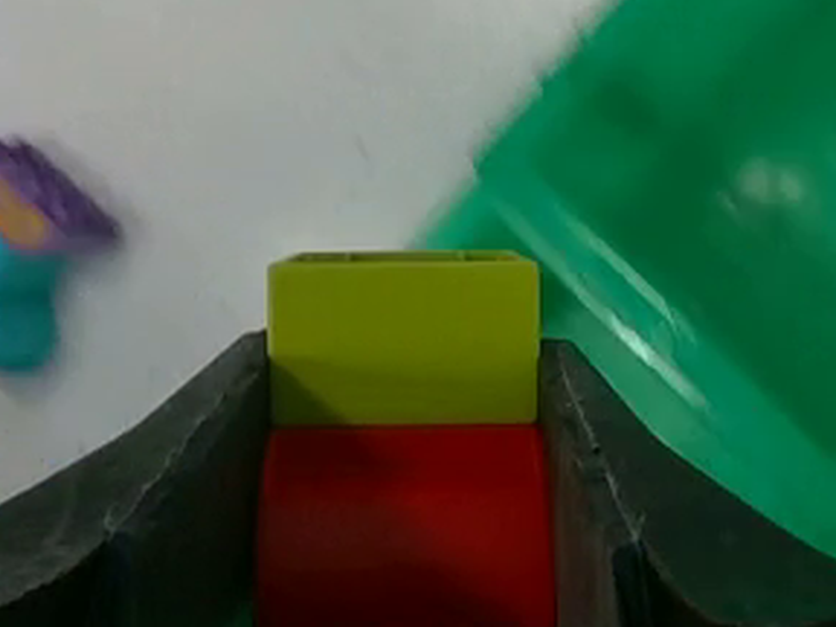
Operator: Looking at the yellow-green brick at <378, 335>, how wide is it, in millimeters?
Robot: About 20 millimeters.
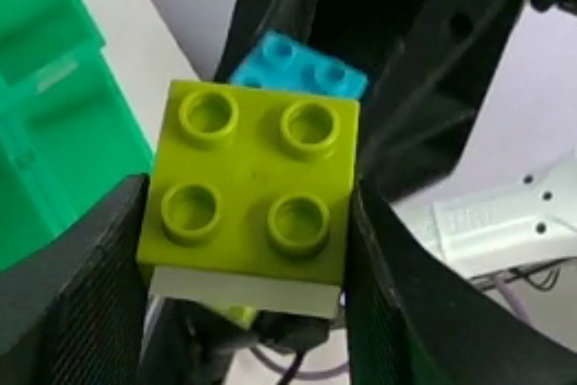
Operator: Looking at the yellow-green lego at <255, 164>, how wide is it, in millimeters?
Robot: About 30 millimeters.
